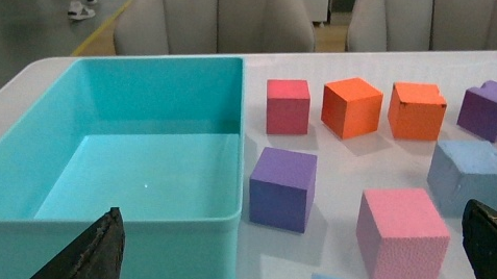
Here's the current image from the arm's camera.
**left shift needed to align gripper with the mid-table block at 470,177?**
No.

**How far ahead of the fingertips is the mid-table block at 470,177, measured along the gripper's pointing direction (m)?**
0.254 meters.

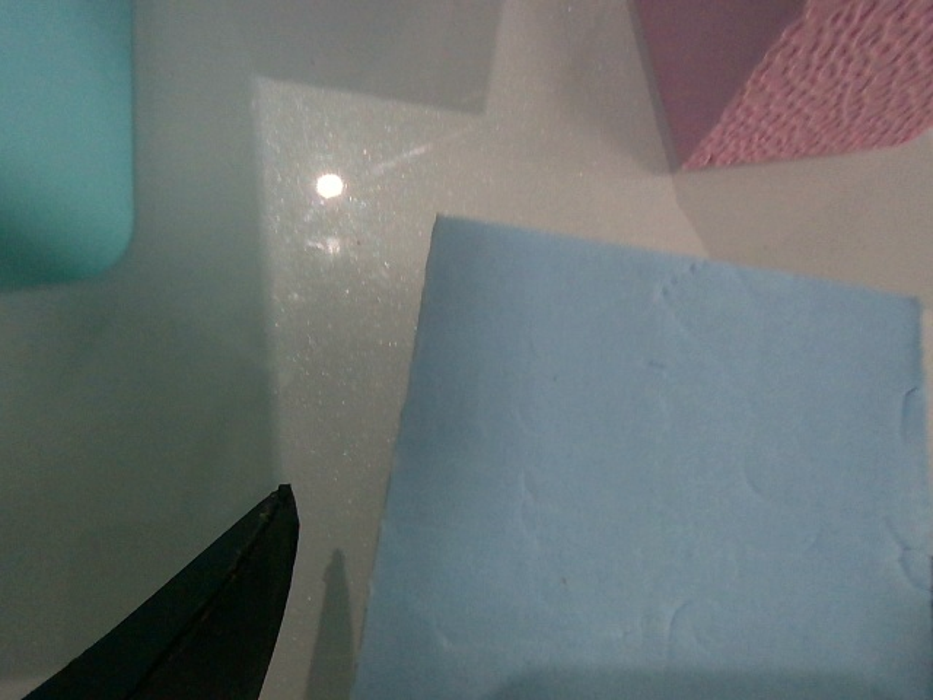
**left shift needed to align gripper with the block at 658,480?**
No.

